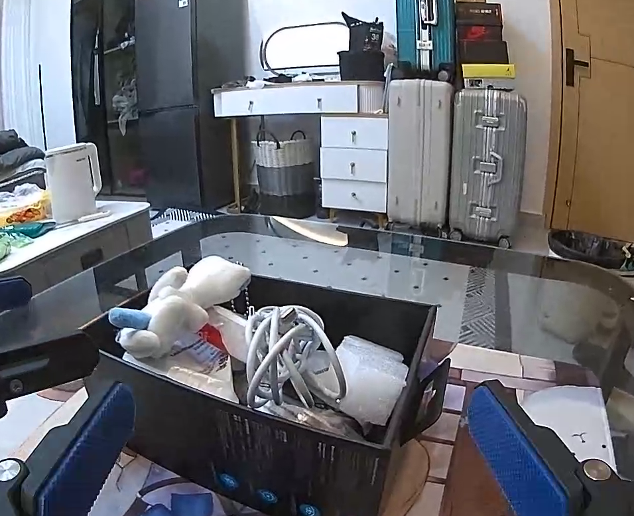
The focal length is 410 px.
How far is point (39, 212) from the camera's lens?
108.1 cm

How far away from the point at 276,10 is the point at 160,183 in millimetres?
1349

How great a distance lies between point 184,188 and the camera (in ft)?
7.847

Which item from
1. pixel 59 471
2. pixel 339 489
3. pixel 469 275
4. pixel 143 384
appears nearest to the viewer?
pixel 59 471

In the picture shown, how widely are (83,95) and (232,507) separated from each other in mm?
3253

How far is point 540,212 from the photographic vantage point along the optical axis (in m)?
2.121

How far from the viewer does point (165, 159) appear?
2383 mm

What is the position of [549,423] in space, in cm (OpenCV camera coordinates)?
(15.7, 10.9, 22.4)

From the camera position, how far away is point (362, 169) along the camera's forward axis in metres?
1.979

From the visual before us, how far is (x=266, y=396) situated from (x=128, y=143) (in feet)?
9.401

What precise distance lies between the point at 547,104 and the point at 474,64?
0.585 metres

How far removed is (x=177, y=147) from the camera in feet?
7.558

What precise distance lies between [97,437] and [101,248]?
3.508 ft

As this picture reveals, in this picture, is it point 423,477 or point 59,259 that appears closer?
point 423,477

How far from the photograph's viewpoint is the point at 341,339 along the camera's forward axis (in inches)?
10.11

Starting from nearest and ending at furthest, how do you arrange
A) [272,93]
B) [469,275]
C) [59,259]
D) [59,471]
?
1. [59,471]
2. [469,275]
3. [59,259]
4. [272,93]

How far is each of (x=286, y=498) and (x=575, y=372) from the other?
25.1cm

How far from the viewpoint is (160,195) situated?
2500 millimetres

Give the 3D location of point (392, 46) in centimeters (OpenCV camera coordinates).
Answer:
(39.1, -107.0, 184.9)

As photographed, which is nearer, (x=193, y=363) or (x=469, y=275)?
(x=193, y=363)

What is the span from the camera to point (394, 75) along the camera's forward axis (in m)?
1.794

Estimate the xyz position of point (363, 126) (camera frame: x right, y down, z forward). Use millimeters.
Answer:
(230, -638, 1907)

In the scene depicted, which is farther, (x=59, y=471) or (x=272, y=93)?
(x=272, y=93)
